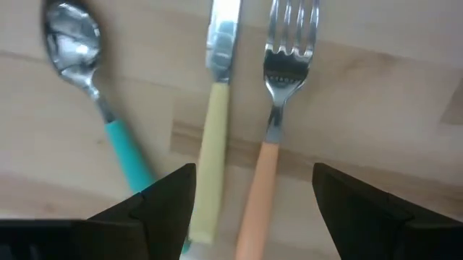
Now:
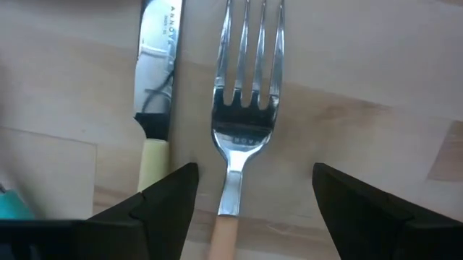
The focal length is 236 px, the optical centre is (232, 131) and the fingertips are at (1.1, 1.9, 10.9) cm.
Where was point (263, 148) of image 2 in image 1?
[299, 91]
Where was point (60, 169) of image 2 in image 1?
[150, 107]
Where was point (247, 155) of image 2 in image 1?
[287, 95]
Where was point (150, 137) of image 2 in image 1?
[216, 81]
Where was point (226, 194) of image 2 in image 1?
[270, 126]
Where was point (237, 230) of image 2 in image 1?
[277, 157]
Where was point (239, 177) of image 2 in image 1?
[281, 112]
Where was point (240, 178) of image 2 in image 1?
[282, 113]
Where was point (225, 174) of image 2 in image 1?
[271, 110]
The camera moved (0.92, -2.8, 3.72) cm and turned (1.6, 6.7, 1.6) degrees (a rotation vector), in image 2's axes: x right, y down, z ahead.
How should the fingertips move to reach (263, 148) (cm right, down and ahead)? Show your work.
In image 1: (299, 91)
Lens distortion: small
With the camera's turn undone = (299, 91) rotated by (-1.6, -6.7, -1.6) degrees = (269, 97)
Parallax in y = 97 − 148 = -51 px
Pixels from centre = 97 − 131 = -34 px
Depth = (focal length × move down − pixels from centre × move ahead) ÷ parallax = (236 × (-2.8) − (-34) × 3.72) ÷ (-51) = (-660.8 − (-126.48)) ÷ (-51) = -534.32 ÷ (-51) = 10.5 cm
Right of the camera = (x − centre x) × depth ÷ focal length = (263 − 232) × 10.5 ÷ 236 = 1.4 cm
Down from the camera = (y − centre y) × depth ÷ focal length = (148 − 131) × 10.5 ÷ 236 = 0.8 cm
Offset = (right, down, depth) − fingertips = (1.4, 0.8, 10.5) − (1.1, 1.9, 10.9) = (0.3, -1.1, -0.4) cm
If I closed now, would that point be between the fingertips? maybe
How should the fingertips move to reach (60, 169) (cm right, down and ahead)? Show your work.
In image 1: (150, 107)
Lens distortion: small
With the camera's turn undone = (150, 107) rotated by (-1.6, -6.7, -1.6) degrees = (117, 115)
Parallax in x = 117 − 60 = 57 px
Pixels from centre = 117 − 232 = -115 px
Depth = (focal length × move right − pixels from centre × move ahead) ÷ parallax = (236 × 0.92 − (-115) × 3.72) ÷ 57 = (217.12 − (-427.8)) ÷ 57 = 644.92 ÷ 57 = 11.3 cm
Right of the camera ≈ -8.4 cm
Down from the camera ≈ 1.9 cm
Offset = (right, down, depth) − fingertips = (-8.4, 1.9, 11.3) − (1.1, 1.9, 10.9) = (-9.5, 0.0, 0.4) cm
If I closed now, would that point be between the fingertips? no
